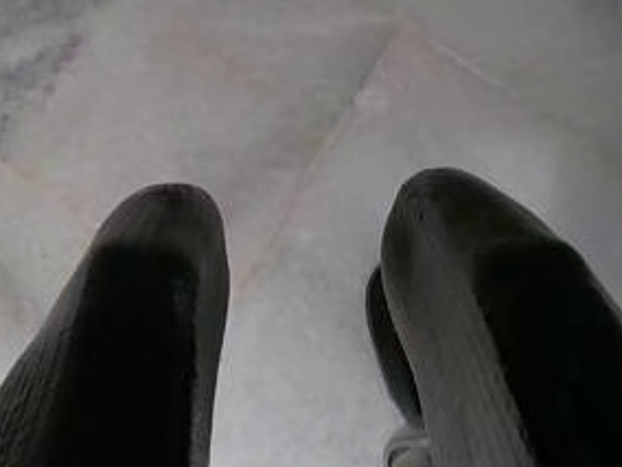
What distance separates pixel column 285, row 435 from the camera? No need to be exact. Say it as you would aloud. sixty-seven centimetres
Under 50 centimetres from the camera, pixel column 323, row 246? no
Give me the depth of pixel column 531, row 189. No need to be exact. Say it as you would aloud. sixty-six centimetres
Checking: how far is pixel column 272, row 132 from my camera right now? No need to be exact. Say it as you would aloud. sixty-seven centimetres
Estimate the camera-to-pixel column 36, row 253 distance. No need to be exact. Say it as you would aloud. sixty-eight centimetres
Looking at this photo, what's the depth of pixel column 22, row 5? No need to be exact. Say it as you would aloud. sixty-eight centimetres
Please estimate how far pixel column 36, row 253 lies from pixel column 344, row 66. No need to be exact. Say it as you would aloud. twenty-eight centimetres
